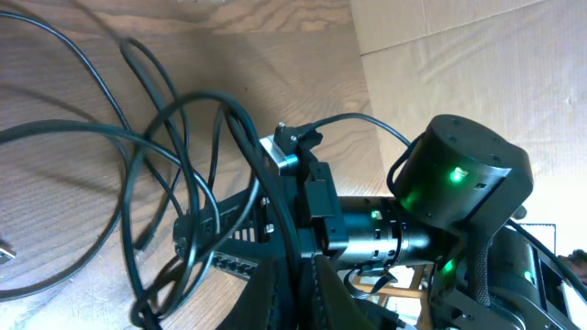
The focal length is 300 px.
Question: Can you tell me which is farther away, point <409, 229> or point <503, 121>?
Answer: point <503, 121>

Question: What depth would a depth sensor at the camera report for point <13, 144>?
Answer: 21.8 cm

Question: Give the depth of point <83, 314> relative to the camera.
Answer: 24.7 cm

Question: What's the distance from my viewpoint to point <94, 63>?
Answer: 26.6 cm

Question: which is nearer, point <94, 199> or point <262, 222>
Answer: point <262, 222>

Question: How far is it from point <94, 199> over to point <94, 63>?
Answer: 12.2 cm

Question: How distant is point <83, 314> from point <409, 229>?
Answer: 27.4 cm

